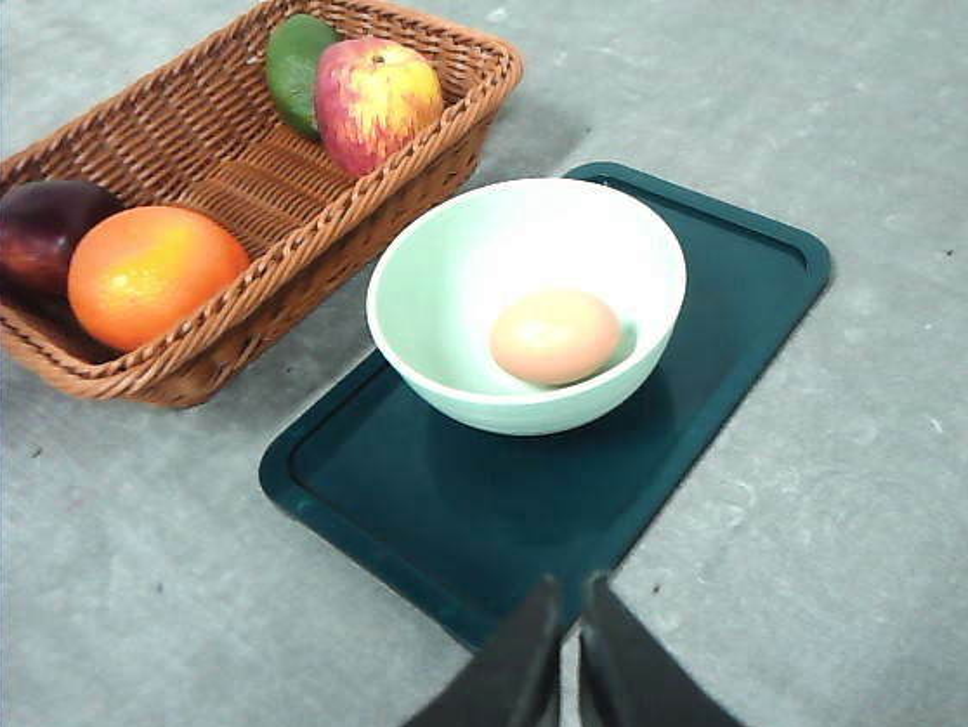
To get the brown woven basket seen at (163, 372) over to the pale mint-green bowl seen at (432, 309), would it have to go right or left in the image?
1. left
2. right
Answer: 2
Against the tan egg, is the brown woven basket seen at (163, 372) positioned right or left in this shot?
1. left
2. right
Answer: 1
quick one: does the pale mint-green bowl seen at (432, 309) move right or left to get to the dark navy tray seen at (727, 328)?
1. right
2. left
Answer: 1
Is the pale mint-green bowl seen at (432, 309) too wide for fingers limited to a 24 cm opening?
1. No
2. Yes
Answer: 1
